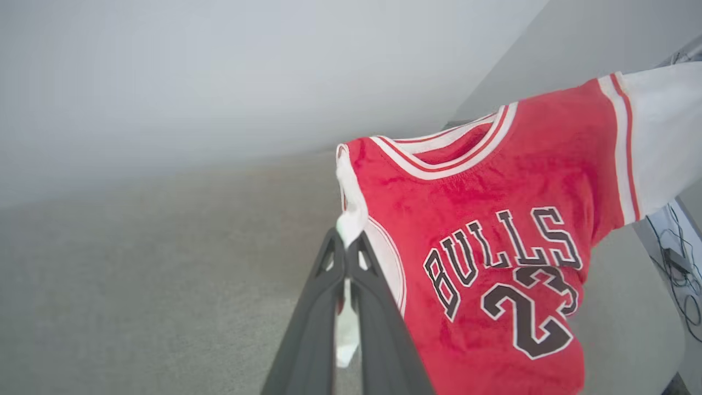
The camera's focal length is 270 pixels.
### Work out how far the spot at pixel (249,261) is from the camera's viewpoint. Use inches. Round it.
11 inches.

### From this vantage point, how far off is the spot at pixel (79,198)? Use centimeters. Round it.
28 centimeters.

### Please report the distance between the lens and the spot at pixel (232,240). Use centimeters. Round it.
30 centimeters.

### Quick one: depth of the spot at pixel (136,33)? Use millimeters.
282 millimeters.

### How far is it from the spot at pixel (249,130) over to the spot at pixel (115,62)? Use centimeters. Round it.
21 centimeters.

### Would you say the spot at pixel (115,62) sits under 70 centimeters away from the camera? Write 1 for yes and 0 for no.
1

